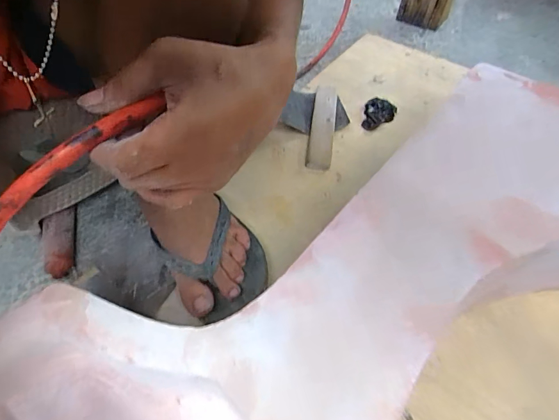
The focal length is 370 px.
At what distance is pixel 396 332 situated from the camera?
309 mm

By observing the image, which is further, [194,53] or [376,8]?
[376,8]

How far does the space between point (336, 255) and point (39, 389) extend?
0.298 m

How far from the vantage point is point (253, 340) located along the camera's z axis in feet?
0.998

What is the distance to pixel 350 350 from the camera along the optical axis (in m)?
0.305

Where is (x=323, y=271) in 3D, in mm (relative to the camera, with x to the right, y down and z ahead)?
(38, 53, 341)

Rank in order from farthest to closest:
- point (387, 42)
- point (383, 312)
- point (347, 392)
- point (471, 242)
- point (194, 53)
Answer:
1. point (387, 42)
2. point (471, 242)
3. point (383, 312)
4. point (347, 392)
5. point (194, 53)

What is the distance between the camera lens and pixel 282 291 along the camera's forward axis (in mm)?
329

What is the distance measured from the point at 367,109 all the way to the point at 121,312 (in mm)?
536

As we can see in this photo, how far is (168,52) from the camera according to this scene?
214 mm

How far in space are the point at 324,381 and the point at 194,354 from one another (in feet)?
0.330

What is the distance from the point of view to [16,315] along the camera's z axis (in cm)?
30.0

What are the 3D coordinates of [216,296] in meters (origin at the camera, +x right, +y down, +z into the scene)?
(-0.074, 0.097, 0.432)

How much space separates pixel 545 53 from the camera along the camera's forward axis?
0.871m

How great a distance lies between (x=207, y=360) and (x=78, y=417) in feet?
0.479

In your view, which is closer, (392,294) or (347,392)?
(347,392)

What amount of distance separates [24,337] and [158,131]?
0.751 ft

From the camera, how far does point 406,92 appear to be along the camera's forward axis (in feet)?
2.377

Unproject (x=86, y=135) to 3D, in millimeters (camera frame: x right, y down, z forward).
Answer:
(-117, -45, 216)

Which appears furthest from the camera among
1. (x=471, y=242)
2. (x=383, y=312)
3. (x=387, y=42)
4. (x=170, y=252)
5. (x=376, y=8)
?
(x=376, y=8)

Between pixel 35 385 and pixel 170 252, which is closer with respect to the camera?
pixel 35 385

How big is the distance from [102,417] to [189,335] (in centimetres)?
12.5

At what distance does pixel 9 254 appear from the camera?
503 mm
